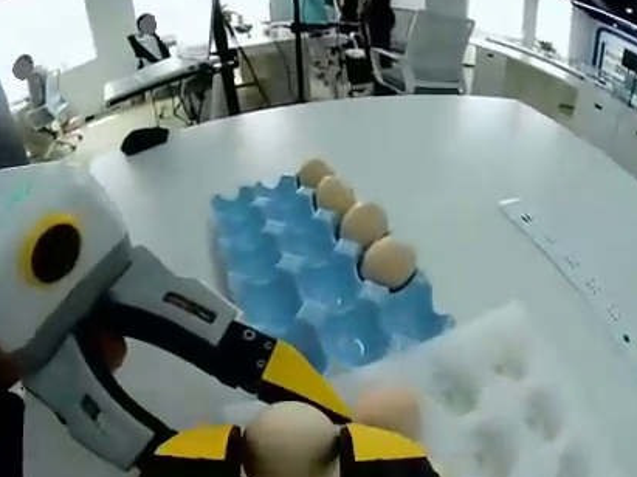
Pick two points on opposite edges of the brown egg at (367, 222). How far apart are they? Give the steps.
True size ≈ 3.6 cm
Opposite edges: (351, 239), (381, 209)
Size in pixels = √((381 − 351)² + (239 − 209)²) = 42 px
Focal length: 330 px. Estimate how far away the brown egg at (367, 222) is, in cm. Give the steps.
Distance from the camera = focal length × true size / size in pixels = 330 × 3.6 / 42 = 28.3 cm
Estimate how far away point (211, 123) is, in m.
0.61
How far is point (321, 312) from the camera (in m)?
0.22
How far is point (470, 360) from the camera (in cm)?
19.0
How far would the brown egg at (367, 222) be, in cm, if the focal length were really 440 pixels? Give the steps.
Distance from the camera = focal length × true size / size in pixels = 440 × 3.6 / 42 = 37.7 cm
